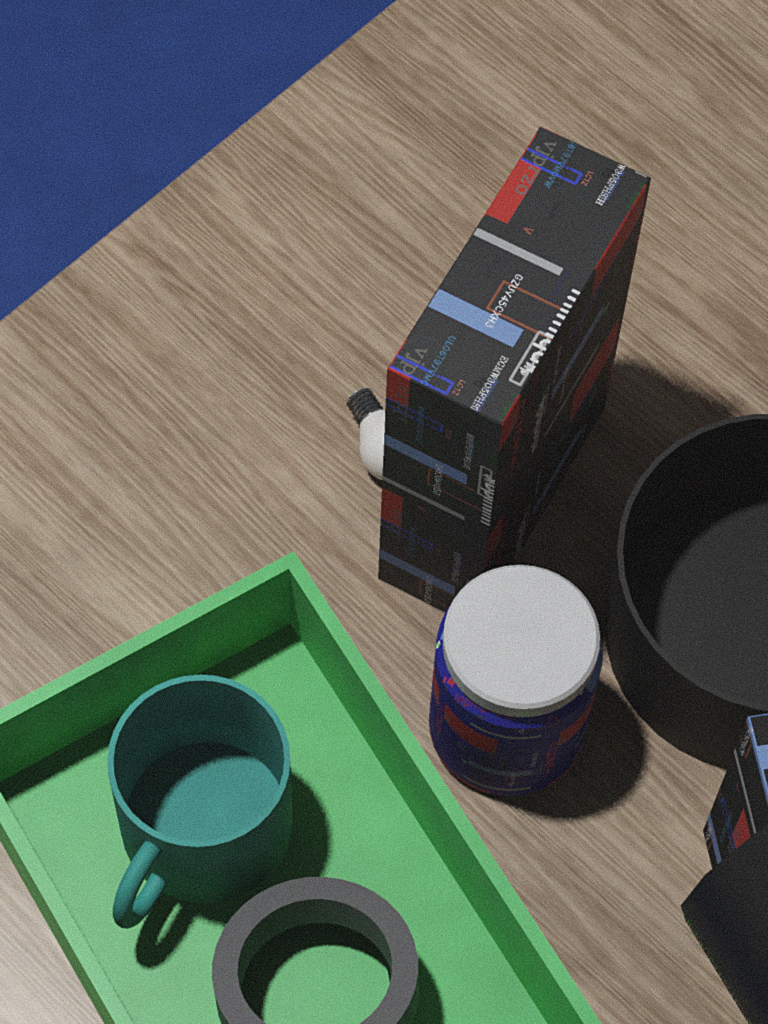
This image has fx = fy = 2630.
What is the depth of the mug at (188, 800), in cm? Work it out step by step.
Actual size ≈ 8.9 cm
Endpoints: (114, 803), (291, 797)
Size in pixels = √((291 - 114)² + (803 - 797)²) = 177 px
Distance = focal length · actual size / size in pixels = 2630 · 8.9 / 177 = 132.2 cm
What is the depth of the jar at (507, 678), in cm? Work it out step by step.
Actual size ≈ 8.1 cm
Endpoints: (434, 661), (593, 699)
Size in pixels = √((593 - 434)² + (699 - 661)²) = 163 px
Distance = focal length · actual size / size in pixels = 2630 · 8.1 / 163 = 130.7 cm
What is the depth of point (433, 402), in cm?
123.5
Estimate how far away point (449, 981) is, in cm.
134.4
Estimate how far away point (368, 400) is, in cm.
146.4
